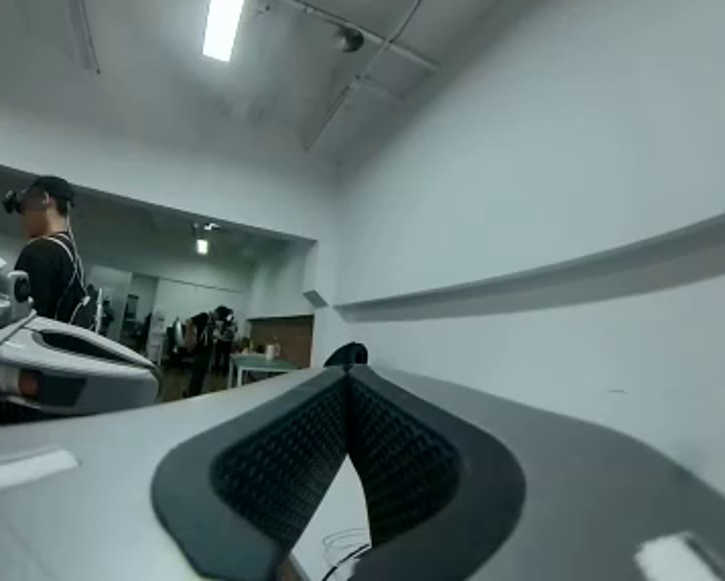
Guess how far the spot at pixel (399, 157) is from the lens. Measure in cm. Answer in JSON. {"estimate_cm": 222.6}
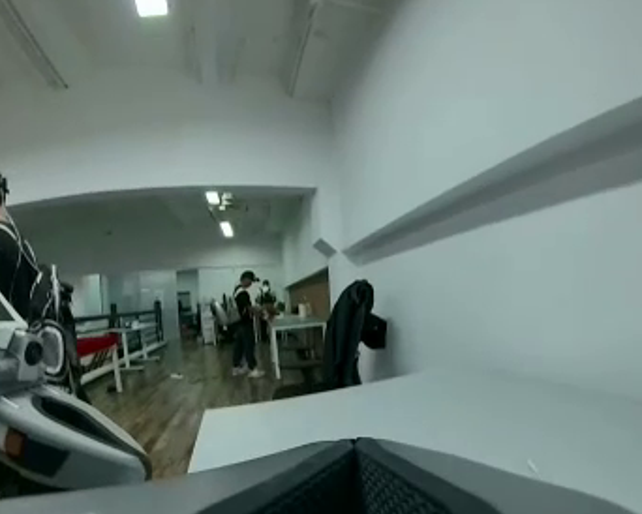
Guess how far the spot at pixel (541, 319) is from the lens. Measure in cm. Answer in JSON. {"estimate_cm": 82.0}
